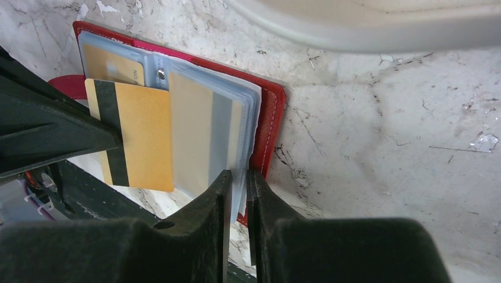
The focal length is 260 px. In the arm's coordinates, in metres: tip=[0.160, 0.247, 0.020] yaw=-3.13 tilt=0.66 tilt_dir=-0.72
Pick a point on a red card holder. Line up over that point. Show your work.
Red card holder: at (68, 84)
Where the gripper would land: (240, 174)
Offset right in the image ≈ -0.154 m
Offset up in the image ≈ 0.037 m
Image right, in the arm's axes = (cos(yaw), sin(yaw)) = (cos(-3.13), sin(-3.13)) = (-1.000, -0.012)
Image up, in the arm's axes = (-sin(yaw), cos(yaw)) = (0.012, -1.000)
Move = offset right × image right + offset up × image up = -0.154 × (-1.000, -0.012) + 0.037 × (0.012, -1.000) = (0.154, -0.035) m
Goal = tip + move = (0.160, 0.247) + (0.154, -0.035) = (0.314, 0.212) m
Length of the move = √(0.154² + (-0.035)²) = 0.158 m
Lined up already (within 0.02 m)? 0.158 ≥ 0.02, so no
